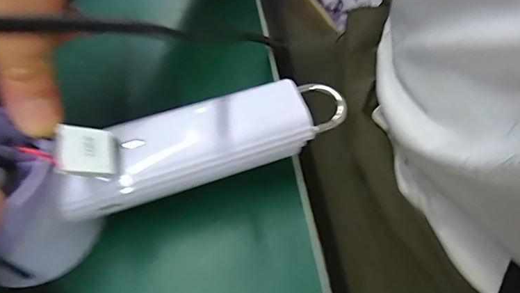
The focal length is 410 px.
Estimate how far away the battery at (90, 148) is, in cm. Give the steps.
Edges: (54, 152), (117, 152)
Actual size ≈ 2.6 cm
Size in pixels = 117 - 54 = 63 px
Depth = focal length * actual size / size in pixels = 410 * 2.6 / 63 = 16.9 cm
